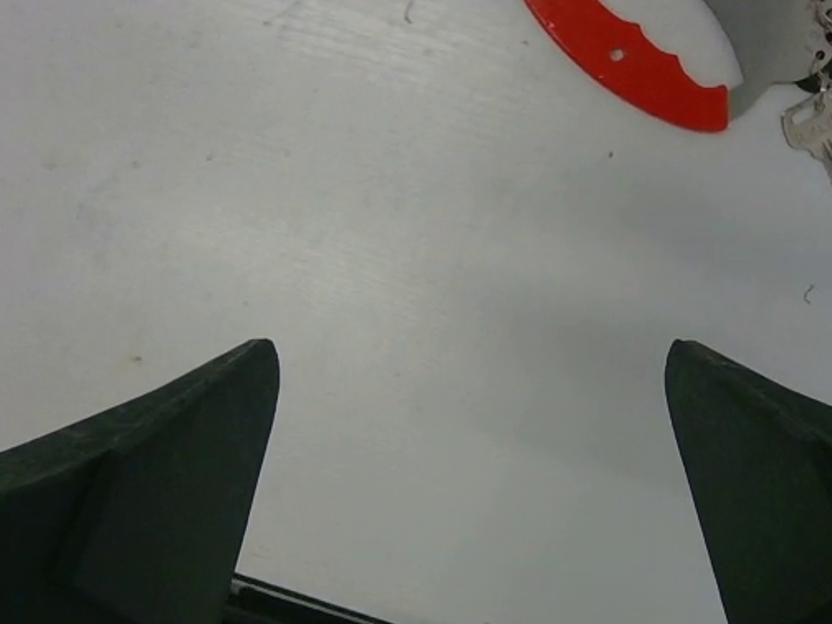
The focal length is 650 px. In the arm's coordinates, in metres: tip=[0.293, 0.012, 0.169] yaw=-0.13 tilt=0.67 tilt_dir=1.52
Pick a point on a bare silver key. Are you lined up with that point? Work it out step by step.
Bare silver key: at (811, 123)
Going straight down, the gripper lands at: (496, 240)
Error right in the image ≈ 0.141 m
Error up in the image ≈ 0.056 m
Image right, in the arm's axes = (cos(yaw), sin(yaw)) = (cos(-0.13), sin(-0.13)) = (0.992, -0.130)
Image up, in the arm's axes = (-sin(yaw), cos(yaw)) = (0.130, 0.992)
Move = error right × image right + error up × image up = 0.141 × (0.992, -0.130) + 0.056 × (0.130, 0.992) = (0.147, 0.037) m
Goal = tip + move = (0.293, 0.012) + (0.147, 0.037) = (0.440, 0.049) m
Distance to move = √(0.147² + 0.037²) = 0.152 m
Lined up (within 0.02 m)? 0.152 ≥ 0.02, so no
